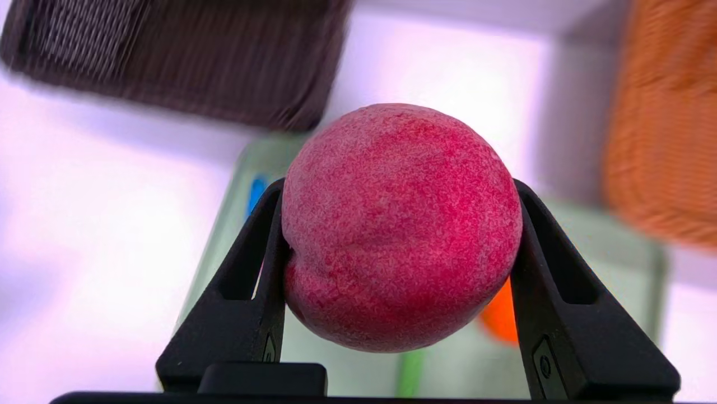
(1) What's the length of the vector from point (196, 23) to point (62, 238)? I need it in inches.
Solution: 10.6
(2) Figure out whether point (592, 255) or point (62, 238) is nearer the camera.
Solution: point (592, 255)
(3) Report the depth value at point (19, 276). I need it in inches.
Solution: 14.4
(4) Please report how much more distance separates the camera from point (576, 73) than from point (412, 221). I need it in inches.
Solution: 10.6
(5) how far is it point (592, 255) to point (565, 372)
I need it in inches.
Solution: 11.0
